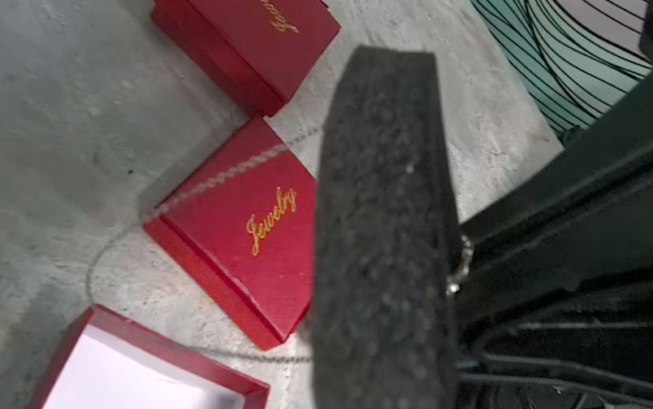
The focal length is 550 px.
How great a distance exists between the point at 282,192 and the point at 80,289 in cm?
10.3

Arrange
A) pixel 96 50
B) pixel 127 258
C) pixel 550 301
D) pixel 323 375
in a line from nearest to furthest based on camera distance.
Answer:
pixel 323 375 < pixel 550 301 < pixel 127 258 < pixel 96 50

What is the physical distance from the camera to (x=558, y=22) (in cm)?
59.7

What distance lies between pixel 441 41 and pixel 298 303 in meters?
0.313

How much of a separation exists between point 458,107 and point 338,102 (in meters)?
0.420

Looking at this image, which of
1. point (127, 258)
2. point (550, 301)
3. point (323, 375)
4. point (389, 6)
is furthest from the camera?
point (389, 6)

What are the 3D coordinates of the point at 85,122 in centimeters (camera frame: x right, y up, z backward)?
(-11.1, 3.7, -26.9)

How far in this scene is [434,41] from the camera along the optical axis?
19.17 inches

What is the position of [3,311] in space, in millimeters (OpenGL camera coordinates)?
(-122, -37, -226)

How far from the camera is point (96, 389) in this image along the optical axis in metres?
0.236

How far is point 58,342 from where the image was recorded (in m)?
0.234

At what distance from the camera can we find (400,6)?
47.3cm

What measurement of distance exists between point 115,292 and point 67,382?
0.038m

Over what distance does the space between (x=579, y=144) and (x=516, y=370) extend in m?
0.046

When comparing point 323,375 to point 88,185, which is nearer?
point 323,375

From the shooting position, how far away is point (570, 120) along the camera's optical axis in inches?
25.52

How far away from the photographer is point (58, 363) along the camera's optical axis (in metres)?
0.225

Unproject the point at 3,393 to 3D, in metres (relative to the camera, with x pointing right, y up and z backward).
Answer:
(-0.116, -0.064, -0.218)

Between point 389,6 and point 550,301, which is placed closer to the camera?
point 550,301

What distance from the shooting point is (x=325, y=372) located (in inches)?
2.51

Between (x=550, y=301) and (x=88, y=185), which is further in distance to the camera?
(x=88, y=185)

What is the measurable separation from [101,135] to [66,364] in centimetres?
10.0

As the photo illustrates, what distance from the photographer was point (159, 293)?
0.264 meters
